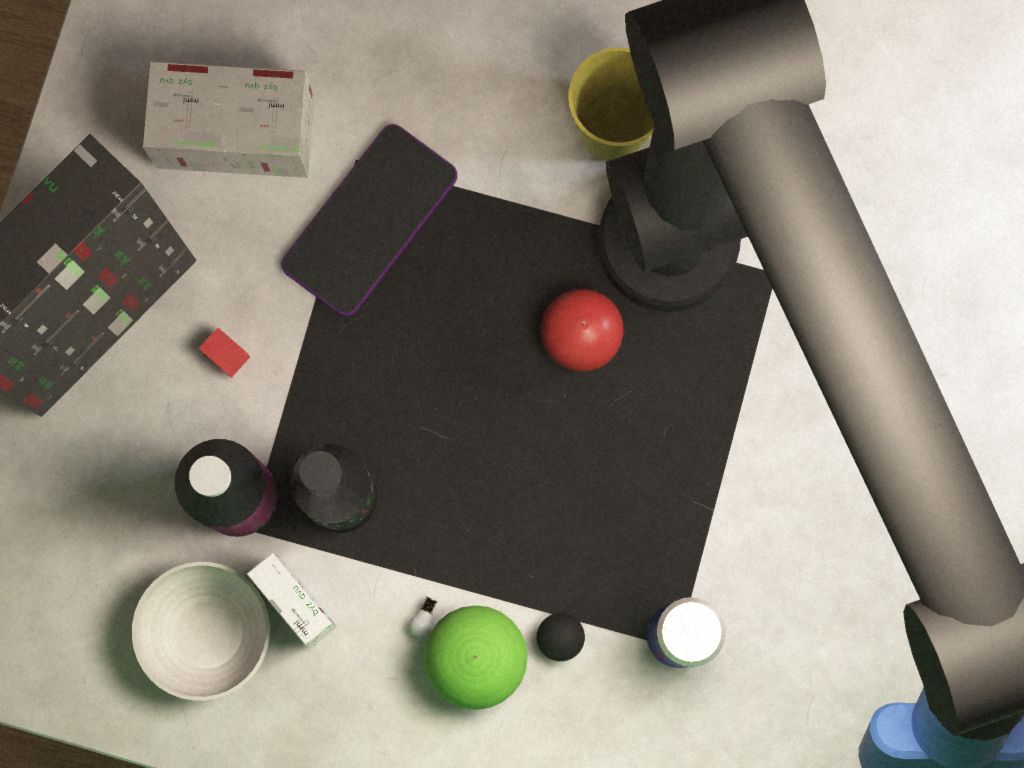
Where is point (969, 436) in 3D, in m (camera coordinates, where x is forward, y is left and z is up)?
(1.910, -0.383, -0.044)

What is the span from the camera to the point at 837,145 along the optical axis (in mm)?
1942

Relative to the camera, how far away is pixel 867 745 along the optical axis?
5.256 ft

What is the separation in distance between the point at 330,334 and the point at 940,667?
66.8 cm

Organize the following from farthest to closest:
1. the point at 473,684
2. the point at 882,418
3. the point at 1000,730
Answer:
the point at 473,684, the point at 1000,730, the point at 882,418

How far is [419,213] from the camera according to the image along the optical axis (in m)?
1.923

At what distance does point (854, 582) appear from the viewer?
6.214 ft

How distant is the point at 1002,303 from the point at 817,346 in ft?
1.819

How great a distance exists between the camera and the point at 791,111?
1382 millimetres

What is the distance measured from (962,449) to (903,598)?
470 millimetres

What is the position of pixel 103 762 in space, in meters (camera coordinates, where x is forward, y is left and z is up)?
(2.664, 0.477, -0.442)

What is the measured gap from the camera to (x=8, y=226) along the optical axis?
1.622 meters

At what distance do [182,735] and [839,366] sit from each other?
72.4 centimetres

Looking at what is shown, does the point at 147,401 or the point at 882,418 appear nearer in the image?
the point at 882,418

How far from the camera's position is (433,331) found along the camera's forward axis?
6.295 feet

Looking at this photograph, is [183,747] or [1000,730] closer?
[1000,730]

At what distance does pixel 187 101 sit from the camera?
1861mm
